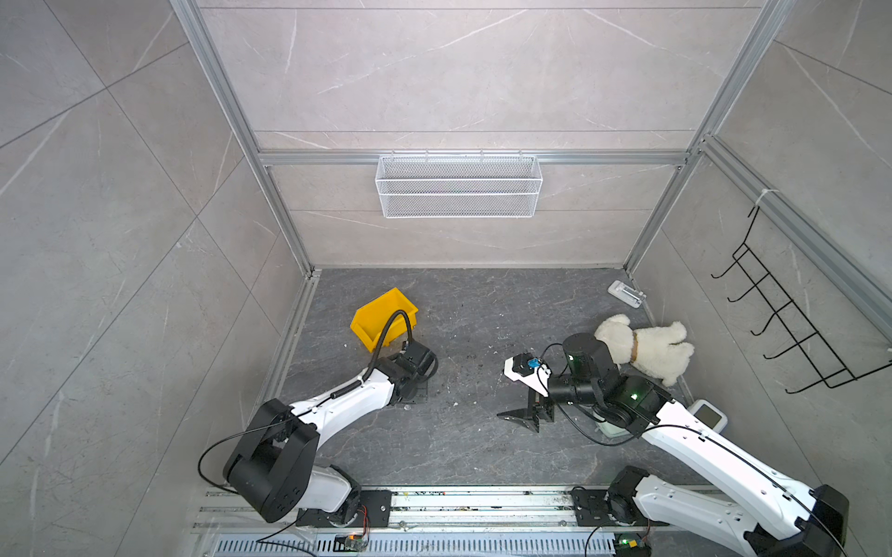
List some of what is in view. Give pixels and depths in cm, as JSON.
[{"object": "white wire mesh basket", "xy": [427, 190], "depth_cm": 102.9}, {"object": "white plush dog toy", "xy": [657, 352], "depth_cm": 91.3}]
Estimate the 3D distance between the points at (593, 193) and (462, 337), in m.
0.601
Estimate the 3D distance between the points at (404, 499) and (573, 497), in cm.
38.1
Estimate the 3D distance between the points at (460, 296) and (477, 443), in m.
0.482
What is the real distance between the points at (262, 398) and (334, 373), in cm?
22.0
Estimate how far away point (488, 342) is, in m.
1.030
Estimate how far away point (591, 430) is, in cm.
86.4
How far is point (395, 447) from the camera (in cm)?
83.8
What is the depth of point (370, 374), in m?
0.599
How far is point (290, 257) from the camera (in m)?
1.187
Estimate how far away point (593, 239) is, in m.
1.180
